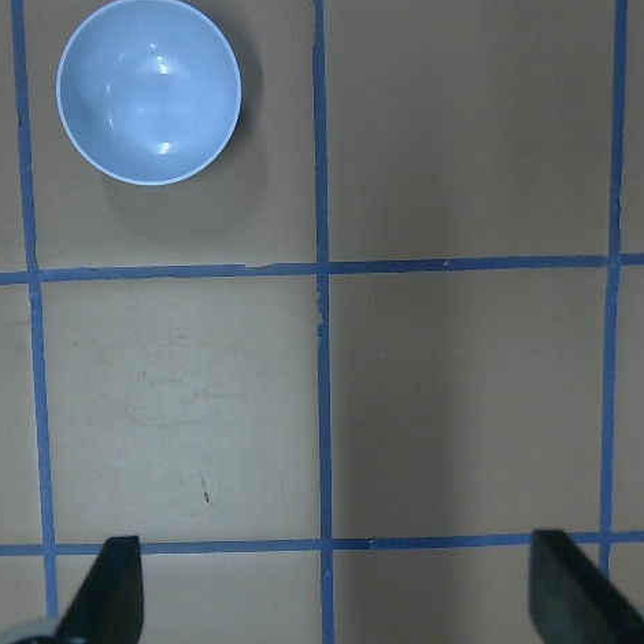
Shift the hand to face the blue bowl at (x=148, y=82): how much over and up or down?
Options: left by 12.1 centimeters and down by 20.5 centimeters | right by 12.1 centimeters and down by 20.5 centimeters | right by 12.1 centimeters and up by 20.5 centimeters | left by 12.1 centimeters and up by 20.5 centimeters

left by 12.1 centimeters and up by 20.5 centimeters

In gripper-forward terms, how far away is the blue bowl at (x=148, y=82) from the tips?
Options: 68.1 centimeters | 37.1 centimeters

37.1 centimeters

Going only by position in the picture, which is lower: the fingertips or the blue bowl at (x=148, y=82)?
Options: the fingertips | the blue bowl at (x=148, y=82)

the fingertips

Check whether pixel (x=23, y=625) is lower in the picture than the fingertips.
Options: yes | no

yes

